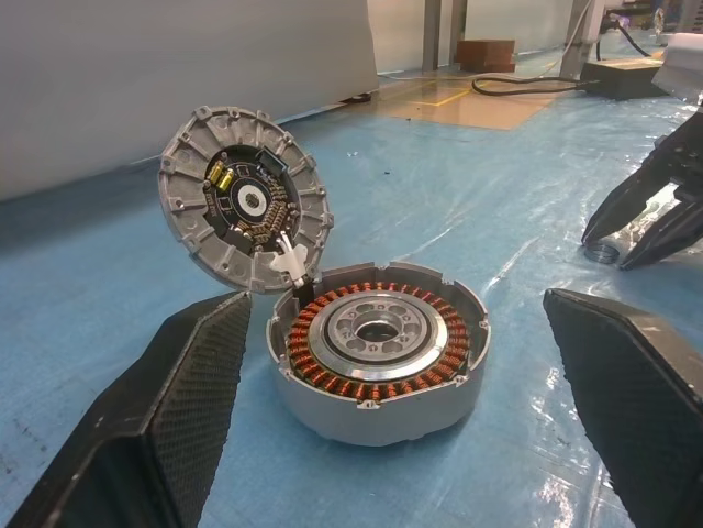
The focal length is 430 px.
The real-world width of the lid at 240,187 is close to 0.090 metres.
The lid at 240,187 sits 0.208 metres from the camera.
